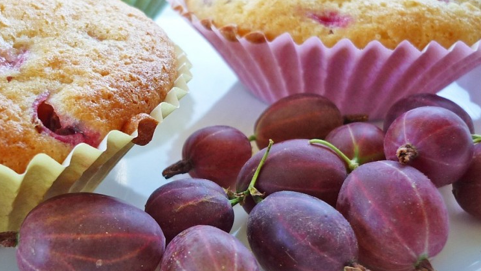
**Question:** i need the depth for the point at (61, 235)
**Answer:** 0.128 meters.

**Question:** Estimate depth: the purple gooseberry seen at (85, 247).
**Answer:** 0.127 meters.

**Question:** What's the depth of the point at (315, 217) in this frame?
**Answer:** 0.130 meters.

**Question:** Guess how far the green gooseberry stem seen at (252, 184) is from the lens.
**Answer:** 0.142 meters.

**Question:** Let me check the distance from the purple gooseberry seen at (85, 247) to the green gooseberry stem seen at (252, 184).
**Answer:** 0.032 meters.

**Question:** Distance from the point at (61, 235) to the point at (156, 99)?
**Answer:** 0.039 meters.

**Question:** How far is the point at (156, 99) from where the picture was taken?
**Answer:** 0.156 meters.

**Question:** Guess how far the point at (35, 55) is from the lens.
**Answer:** 0.152 meters.

